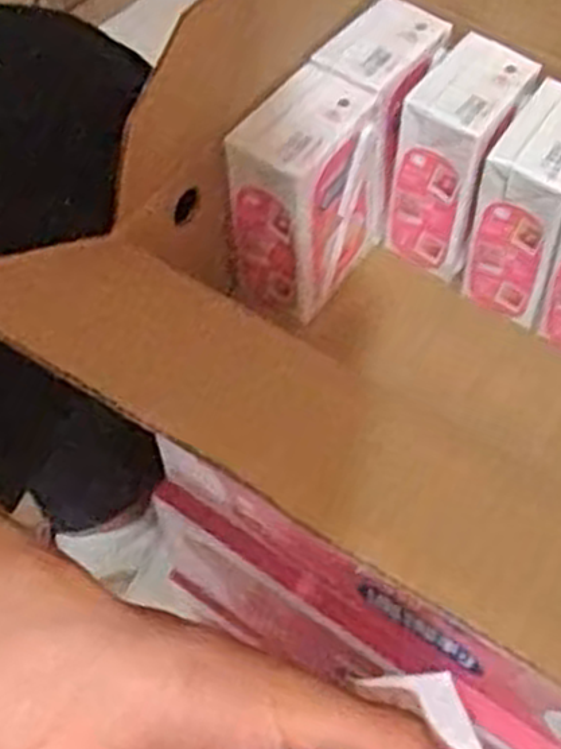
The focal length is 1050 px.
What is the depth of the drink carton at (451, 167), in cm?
53.5
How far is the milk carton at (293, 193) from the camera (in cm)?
50.9
